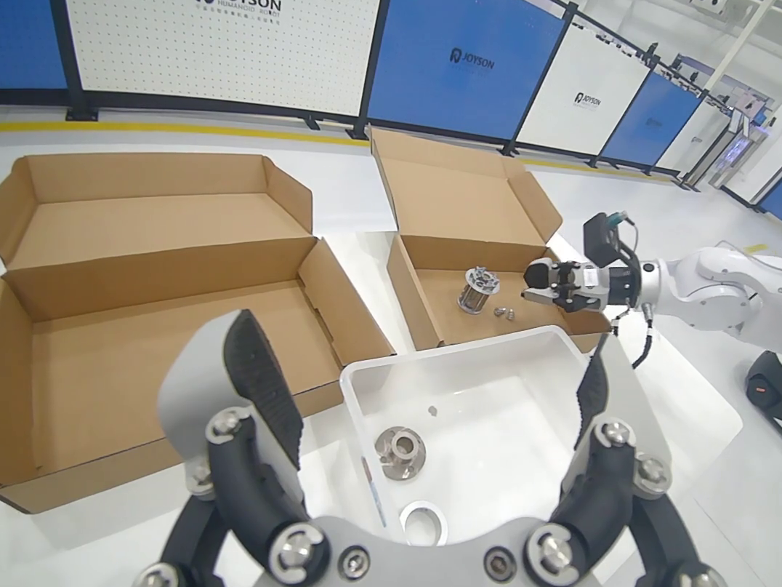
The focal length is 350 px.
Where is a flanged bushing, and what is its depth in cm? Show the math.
Position in the image: (402, 449)
Endpoints: (393, 427), (410, 479)
Span in pixels = sqrt((410 - 393)^2 + (479 - 427)^2) = 55 px
Physical span: about 5.8 cm
Distance = focal length * physical span / span in pixels = 350 * 5.8 / 55 = 36.9 cm
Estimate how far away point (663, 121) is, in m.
3.189
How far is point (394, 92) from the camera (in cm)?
203.5
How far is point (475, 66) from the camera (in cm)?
211.0
